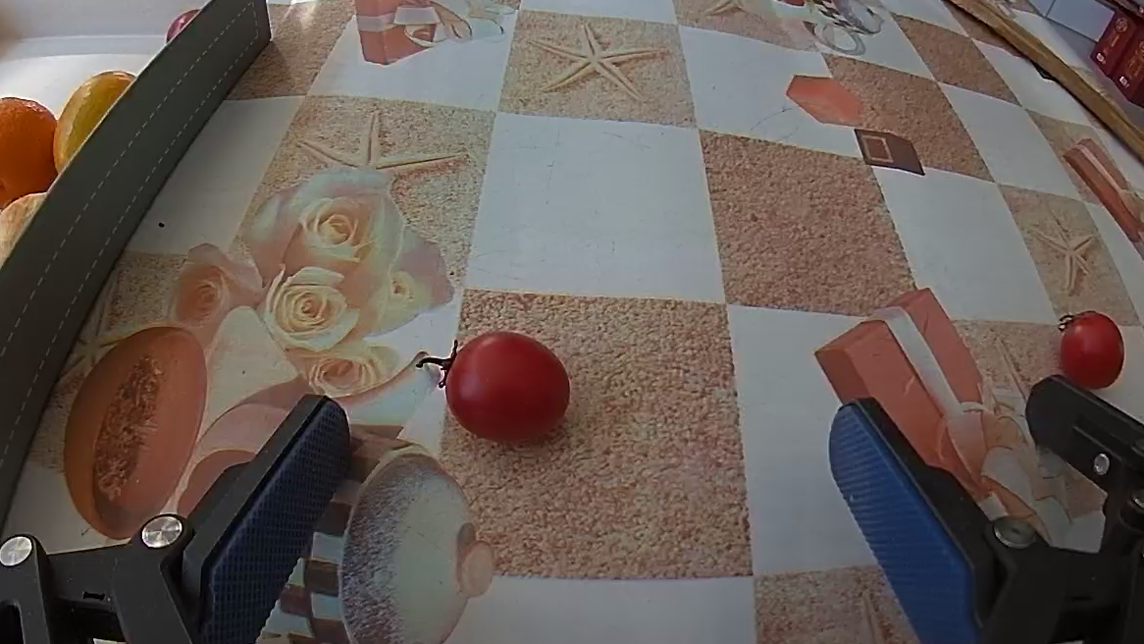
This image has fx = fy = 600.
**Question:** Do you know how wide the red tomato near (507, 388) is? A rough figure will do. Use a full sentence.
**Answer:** To grasp the red tomato near (507, 388), the gripper must open about 0.02 meters.

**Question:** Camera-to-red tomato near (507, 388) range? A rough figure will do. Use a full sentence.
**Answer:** Seen from the camera, the red tomato near (507, 388) lies at a depth of 0.11 meters.

